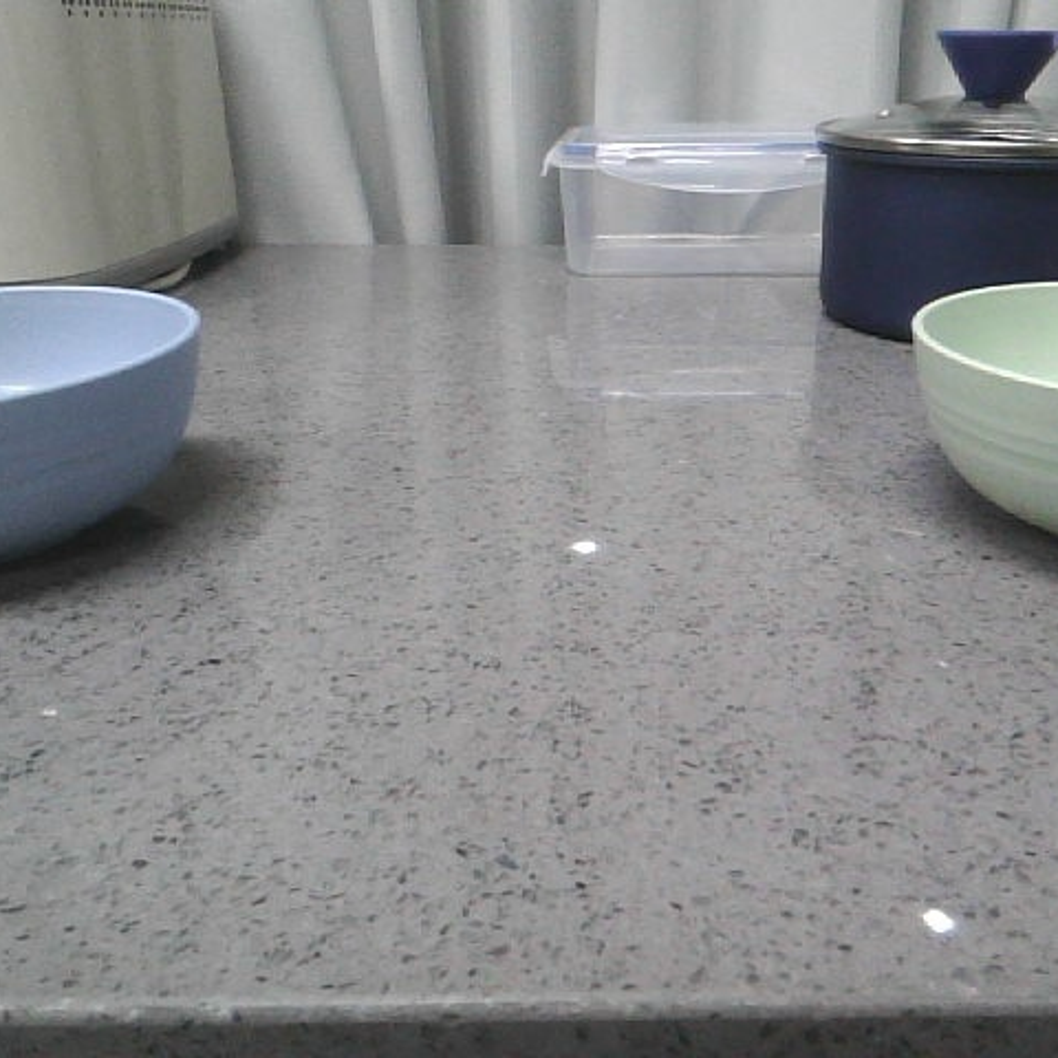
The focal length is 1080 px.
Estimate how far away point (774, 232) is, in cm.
77.2
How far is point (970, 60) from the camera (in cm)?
50.5
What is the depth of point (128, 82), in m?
0.546
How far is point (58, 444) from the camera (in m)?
0.269
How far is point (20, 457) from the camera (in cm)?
26.2
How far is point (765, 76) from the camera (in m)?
0.747
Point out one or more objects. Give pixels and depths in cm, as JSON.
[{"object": "white curtain", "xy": [362, 122], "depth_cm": 78.9}, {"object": "clear plastic food container", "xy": [710, 201], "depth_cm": 81.6}, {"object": "blue saucepan with handle", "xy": [964, 190], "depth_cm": 47.3}, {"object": "cream white toaster", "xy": [100, 133], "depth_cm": 52.2}]
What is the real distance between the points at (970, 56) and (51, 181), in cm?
42.9
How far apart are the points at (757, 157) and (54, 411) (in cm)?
44.6
